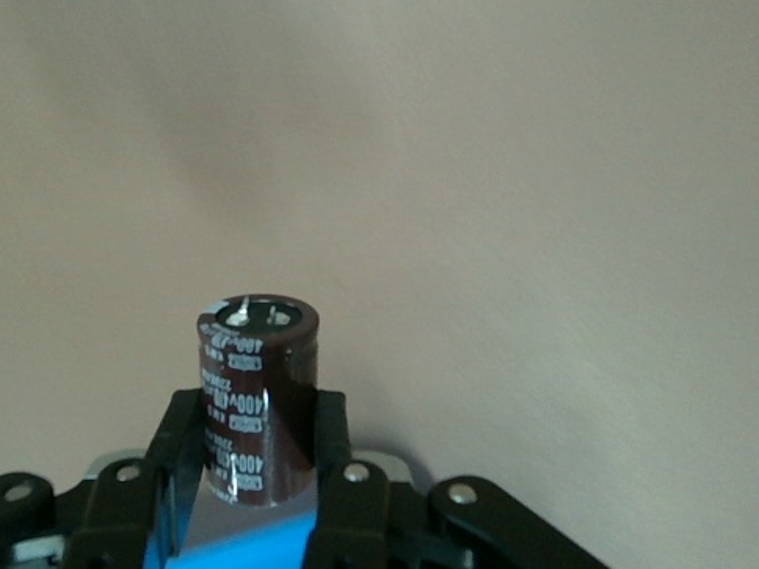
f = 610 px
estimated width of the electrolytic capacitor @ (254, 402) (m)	0.026
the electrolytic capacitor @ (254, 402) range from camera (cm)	13.6
